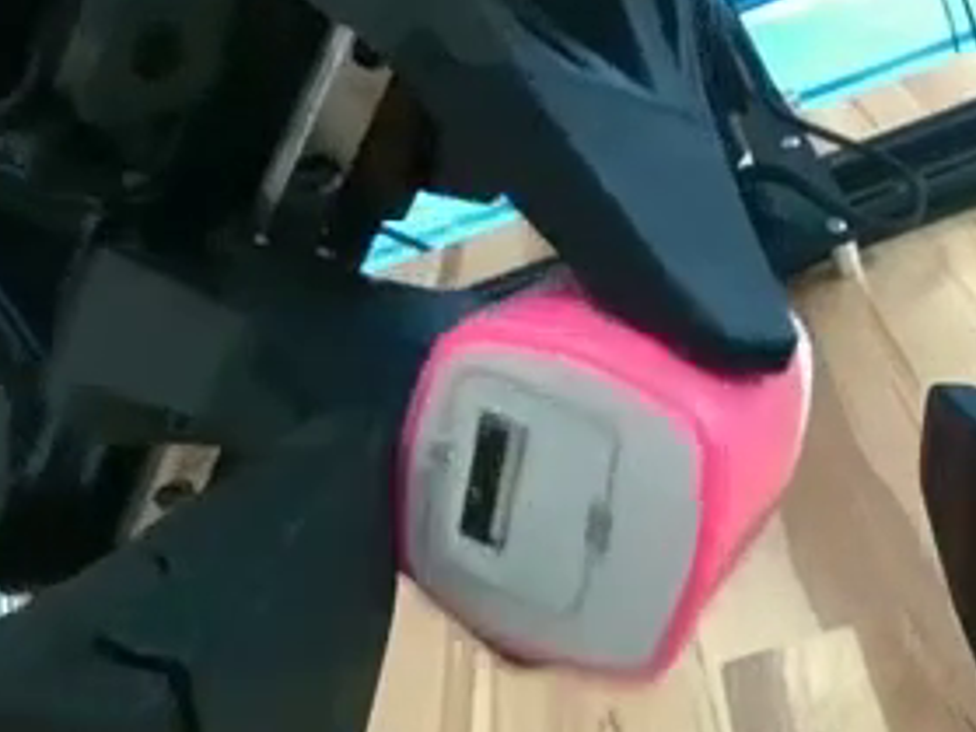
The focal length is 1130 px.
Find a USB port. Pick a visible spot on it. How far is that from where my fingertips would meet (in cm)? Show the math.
Where the fingertips would meet: at (688, 426), depth ≈ 10.9 cm
USB port: at (498, 443), depth ≈ 9.7 cm
Forward = object depth − fingertip depth = 9.7 − 10.9 = -1.2 cm
Right of the fingertips ≈ -1.7 cm
Down from the fingertips ≈ -0.1 cm
Straight-line distance = √(forward² + right² + down²) = √((-1.2)² + (-1.7)² + (-0.1)²) = 2.1 cm
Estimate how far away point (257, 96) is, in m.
0.157
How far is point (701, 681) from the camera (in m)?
0.362
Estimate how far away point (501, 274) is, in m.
0.652
